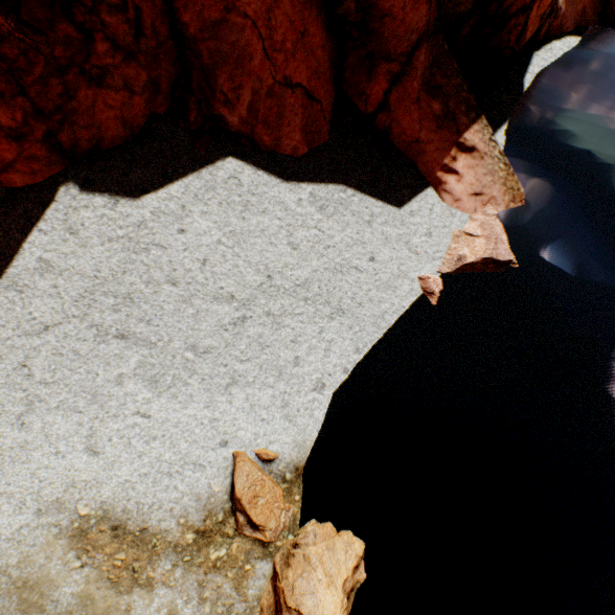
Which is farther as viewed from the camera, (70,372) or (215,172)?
(215,172)

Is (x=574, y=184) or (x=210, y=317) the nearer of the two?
(x=210, y=317)

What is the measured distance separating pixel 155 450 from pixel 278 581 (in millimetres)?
3209

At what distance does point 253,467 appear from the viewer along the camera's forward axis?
664 centimetres

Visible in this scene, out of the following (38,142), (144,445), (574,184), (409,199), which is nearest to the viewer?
(144,445)

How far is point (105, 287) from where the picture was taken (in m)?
7.19

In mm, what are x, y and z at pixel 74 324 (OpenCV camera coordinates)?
(-4713, 346, 6887)

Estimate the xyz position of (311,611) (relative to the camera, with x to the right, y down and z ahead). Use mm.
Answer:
(65, 4869, 5416)

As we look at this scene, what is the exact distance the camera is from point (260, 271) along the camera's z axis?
8.20 m

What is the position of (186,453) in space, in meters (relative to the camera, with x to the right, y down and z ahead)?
(-2.33, 2.82, 6.55)

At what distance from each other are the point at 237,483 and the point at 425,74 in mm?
12930

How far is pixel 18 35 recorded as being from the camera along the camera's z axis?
259 inches

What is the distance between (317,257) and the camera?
8851mm

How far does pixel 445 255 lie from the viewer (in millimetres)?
10347

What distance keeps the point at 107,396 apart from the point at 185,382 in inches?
56.3

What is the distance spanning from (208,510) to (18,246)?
21.7ft

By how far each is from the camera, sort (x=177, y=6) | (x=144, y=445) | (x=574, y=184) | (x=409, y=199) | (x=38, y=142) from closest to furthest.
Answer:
(x=144, y=445), (x=38, y=142), (x=177, y=6), (x=409, y=199), (x=574, y=184)

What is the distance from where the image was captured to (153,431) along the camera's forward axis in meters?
6.55

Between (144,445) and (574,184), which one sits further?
(574,184)

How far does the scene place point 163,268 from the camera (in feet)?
24.8

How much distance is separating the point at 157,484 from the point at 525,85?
2193 cm

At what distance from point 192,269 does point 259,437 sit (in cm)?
400

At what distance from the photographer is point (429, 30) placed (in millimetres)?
10502
